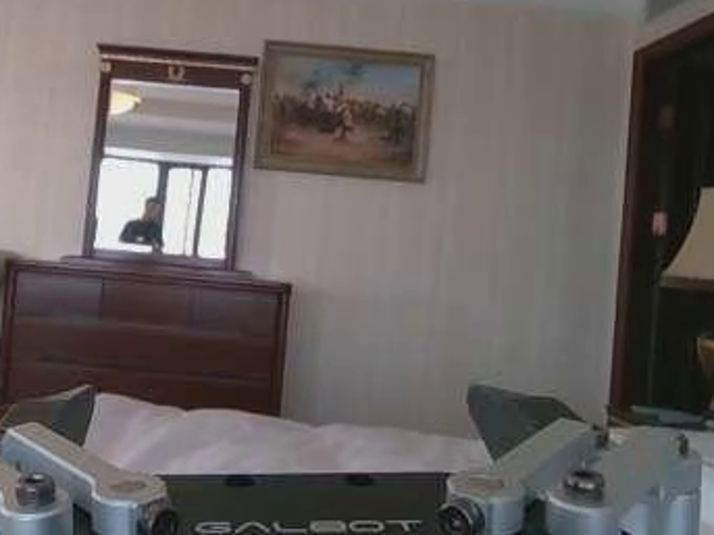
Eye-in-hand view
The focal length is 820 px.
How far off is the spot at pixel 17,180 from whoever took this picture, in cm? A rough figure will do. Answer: Roughly 362 centimeters.
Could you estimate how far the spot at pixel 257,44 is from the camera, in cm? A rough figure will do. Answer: Roughly 379 centimeters.
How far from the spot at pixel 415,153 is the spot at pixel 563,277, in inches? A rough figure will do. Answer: Roughly 36 inches.
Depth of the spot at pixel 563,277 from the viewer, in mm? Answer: Roughly 4027 millimeters.
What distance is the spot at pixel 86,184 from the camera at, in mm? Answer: Roughly 3666 millimeters.
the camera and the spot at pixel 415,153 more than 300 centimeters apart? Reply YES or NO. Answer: YES.
